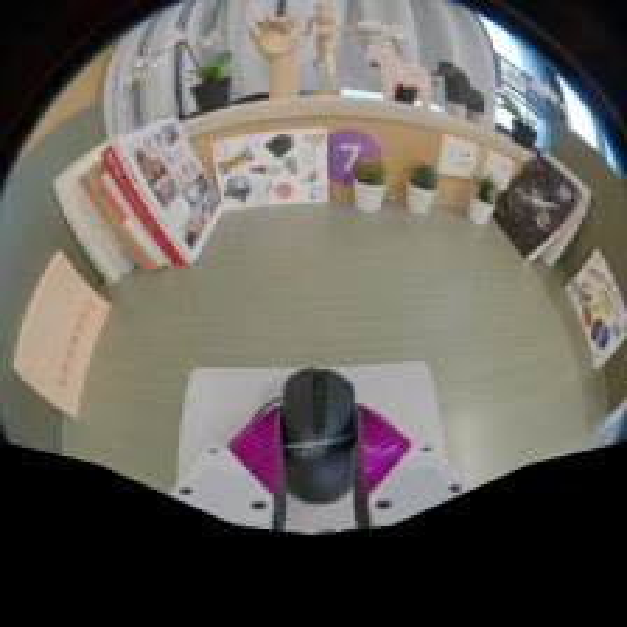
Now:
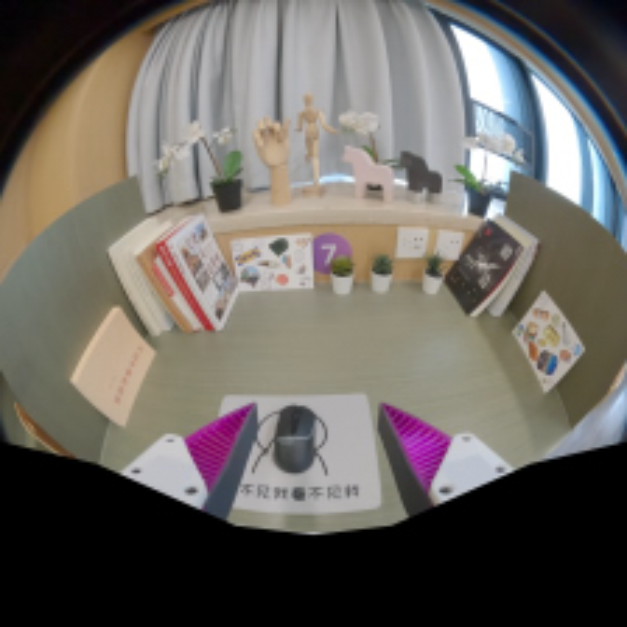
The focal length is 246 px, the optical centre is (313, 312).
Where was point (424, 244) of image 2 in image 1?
[471, 162]
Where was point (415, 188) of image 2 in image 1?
[457, 101]
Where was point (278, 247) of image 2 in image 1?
[279, 147]
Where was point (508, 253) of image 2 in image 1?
[567, 195]
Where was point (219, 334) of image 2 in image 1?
[193, 269]
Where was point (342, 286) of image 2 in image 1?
[370, 200]
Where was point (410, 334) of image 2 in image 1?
[469, 271]
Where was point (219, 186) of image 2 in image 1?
[200, 86]
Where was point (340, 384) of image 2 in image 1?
[384, 346]
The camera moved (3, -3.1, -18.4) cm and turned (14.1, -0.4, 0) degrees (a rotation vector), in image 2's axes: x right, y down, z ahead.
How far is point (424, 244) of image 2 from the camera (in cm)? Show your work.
Match in image 1: (471, 162)
Lens distortion: too large to triangulate
Estimated depth ≈ 58.6 cm
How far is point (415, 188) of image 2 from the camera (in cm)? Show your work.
Match in image 1: (457, 101)
Lens distortion: too large to triangulate
Estimated depth ≈ 56.8 cm
